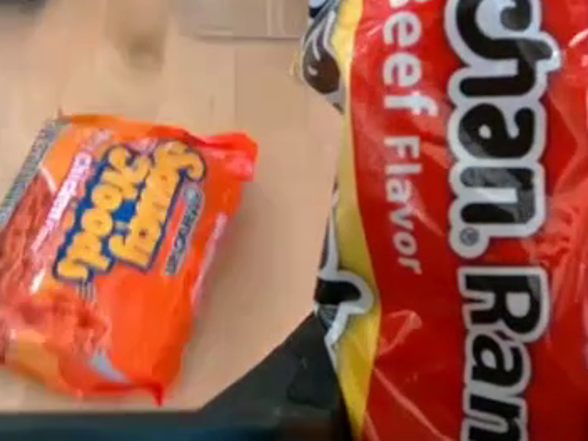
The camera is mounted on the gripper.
[request] Tell me the distance from the viewpoint to the red-and-yellow Beef Flavor noodle packet at (x=475, y=166). Tell me briefly.
[reply] About 2.4 inches.
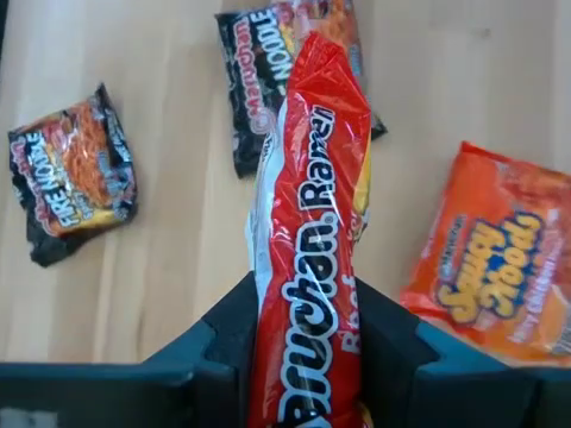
[request] Tell me the distance from the viewpoint to the red ramen packet at (x=311, y=238). Tell me briefly.
[reply] About 3.4 inches.
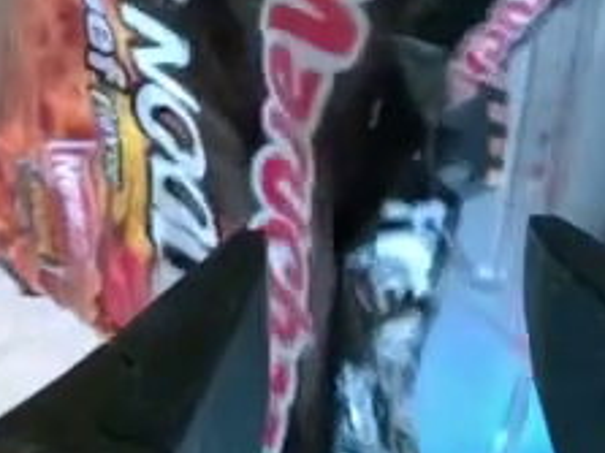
[request] Tell me the distance from the viewpoint to the point at (x=50, y=96). Tell me briefly.
[reply] About 6.3 inches.
